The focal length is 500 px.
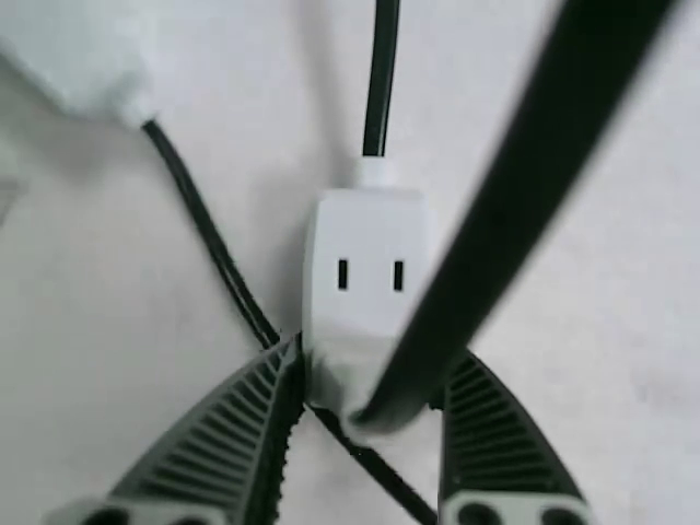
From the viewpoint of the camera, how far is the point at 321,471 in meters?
0.14

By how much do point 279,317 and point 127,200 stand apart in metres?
0.05

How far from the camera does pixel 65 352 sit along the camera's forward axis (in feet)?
0.45

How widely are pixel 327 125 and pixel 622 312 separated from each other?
0.10 metres

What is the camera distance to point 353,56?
0.14m

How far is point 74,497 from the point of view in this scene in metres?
0.14

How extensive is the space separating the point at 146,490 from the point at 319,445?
0.06 metres

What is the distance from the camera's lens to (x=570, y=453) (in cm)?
14.6

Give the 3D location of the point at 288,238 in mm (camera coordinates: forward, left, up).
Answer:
(143, 15, 5)

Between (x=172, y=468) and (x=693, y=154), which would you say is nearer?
(x=172, y=468)

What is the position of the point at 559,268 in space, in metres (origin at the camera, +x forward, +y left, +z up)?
(0.140, -0.062, -0.003)

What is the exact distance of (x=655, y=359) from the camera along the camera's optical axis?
0.14 m

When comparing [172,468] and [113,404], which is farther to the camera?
[113,404]

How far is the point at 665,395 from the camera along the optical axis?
14.1 centimetres

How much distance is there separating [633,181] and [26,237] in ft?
0.55

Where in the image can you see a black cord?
(525,186)

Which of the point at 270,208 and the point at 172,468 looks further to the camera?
the point at 270,208

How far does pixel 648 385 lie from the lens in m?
0.14
